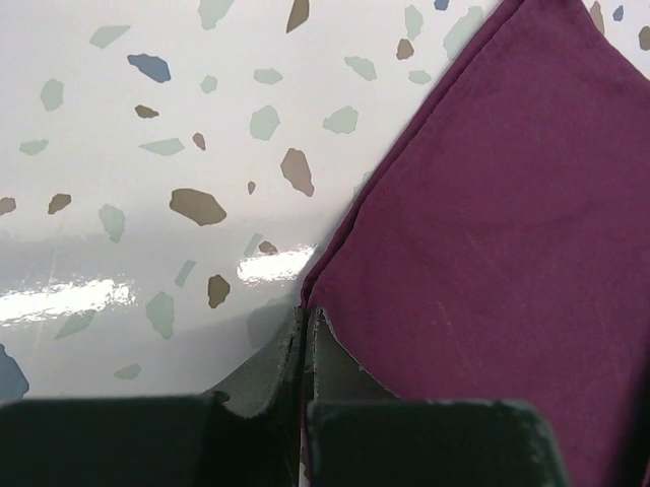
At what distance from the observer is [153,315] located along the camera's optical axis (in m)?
0.144

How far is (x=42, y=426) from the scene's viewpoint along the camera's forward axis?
31mm

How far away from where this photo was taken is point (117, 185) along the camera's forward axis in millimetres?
143

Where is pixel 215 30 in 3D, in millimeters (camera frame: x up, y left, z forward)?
(87, 46, 157)

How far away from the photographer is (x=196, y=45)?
155mm

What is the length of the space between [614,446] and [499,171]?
15.6 cm

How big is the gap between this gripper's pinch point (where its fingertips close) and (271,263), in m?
0.026

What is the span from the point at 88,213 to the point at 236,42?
0.088 meters

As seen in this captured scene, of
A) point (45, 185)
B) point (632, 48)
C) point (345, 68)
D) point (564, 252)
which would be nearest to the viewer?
point (45, 185)

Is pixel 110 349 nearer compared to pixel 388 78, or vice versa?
pixel 110 349

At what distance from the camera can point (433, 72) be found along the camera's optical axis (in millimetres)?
187

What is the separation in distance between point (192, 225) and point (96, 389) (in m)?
0.066

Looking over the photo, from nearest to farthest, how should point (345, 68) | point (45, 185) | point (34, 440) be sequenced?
point (34, 440) < point (45, 185) < point (345, 68)

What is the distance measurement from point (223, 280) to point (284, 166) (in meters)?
0.052

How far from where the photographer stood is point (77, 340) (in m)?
0.137

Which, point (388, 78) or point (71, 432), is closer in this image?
point (71, 432)

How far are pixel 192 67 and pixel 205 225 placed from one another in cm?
6.2

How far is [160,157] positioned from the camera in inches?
5.84

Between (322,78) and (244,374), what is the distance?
132 mm

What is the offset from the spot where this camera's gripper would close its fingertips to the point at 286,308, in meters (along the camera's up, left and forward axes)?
(-0.001, 0.010, 0.011)

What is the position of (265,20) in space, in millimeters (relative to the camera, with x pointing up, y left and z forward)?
(94, 28, 163)

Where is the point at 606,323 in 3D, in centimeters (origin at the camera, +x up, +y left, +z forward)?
(-4.0, -14.5, 20.7)

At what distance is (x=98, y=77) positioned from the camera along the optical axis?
143 millimetres

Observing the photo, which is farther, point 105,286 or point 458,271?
point 458,271

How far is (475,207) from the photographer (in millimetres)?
184

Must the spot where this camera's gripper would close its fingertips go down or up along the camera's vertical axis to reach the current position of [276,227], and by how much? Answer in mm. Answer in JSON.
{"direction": "up", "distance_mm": 32}

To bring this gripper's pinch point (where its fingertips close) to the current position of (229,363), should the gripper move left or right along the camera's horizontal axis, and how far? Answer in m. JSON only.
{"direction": "left", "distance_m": 0.031}
